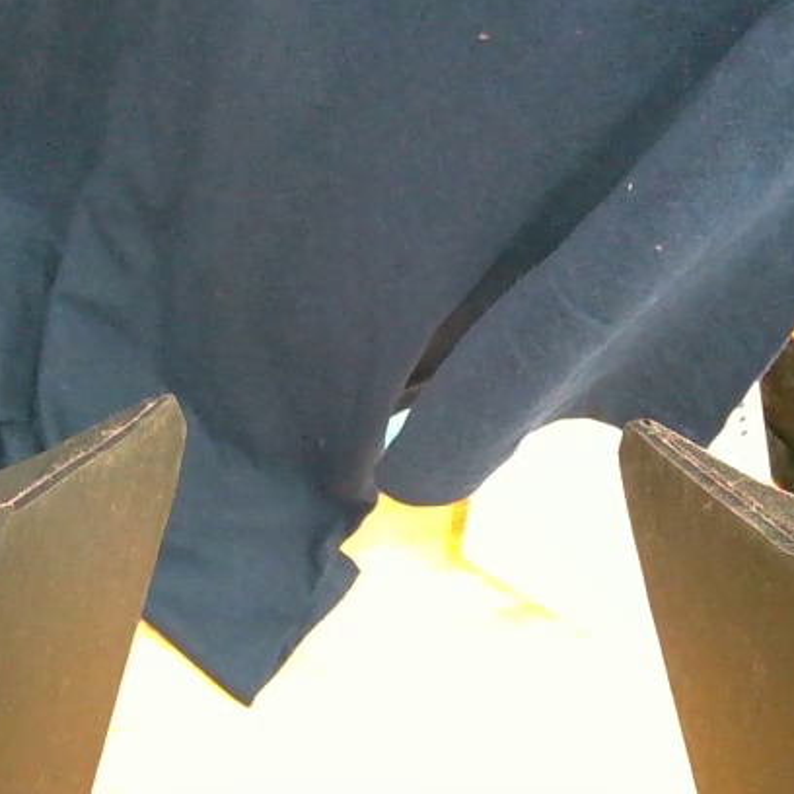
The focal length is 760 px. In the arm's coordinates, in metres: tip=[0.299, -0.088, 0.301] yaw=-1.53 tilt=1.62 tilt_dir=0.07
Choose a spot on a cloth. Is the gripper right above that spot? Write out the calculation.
Cloth: at (304, 146)
Going straight down, the gripper lands at: (124, 760)
Gap right in the picture ≈ -0.017 m (measured in the arm's xy plane; from this camera angle, the point appears right of the landing spot)
Gap up in the picture ≈ 0.163 m
Picture right, in the arm's axes = (cos(yaw), sin(yaw)) = (cos(-1.53), sin(-1.53)) = (0.041, -0.999)
Picture up, in the arm's axes = (-sin(yaw), cos(yaw)) = (0.999, 0.041)
Move = gap right × picture right + gap up × picture up = -0.017 × (0.041, -0.999) + 0.163 × (0.999, 0.041) = (0.162, 0.024) m
Goal = tip + move = (0.299, -0.088) + (0.162, 0.024) = (0.461, -0.064) m
Length of the move = √(0.162² + 0.024²) = 0.164 m
Lined up (within 0.02 m)? 0.164 ≥ 0.02, so no
